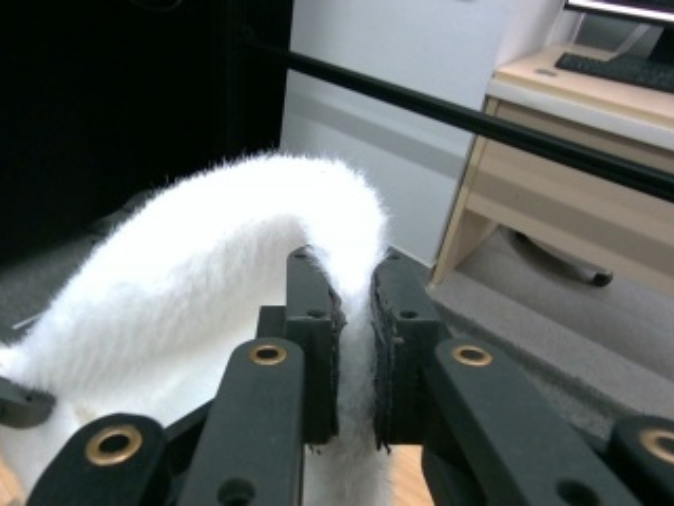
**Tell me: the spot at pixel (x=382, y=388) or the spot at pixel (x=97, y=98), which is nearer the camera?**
The spot at pixel (x=382, y=388).

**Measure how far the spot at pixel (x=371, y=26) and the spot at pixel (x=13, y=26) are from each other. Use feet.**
It's about 3.1 feet.

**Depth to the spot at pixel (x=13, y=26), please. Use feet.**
I'd say 3.6 feet.

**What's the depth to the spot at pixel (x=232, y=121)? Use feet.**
I'd estimate 4.8 feet.

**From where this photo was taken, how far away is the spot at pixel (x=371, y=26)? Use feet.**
I'd say 4.3 feet.

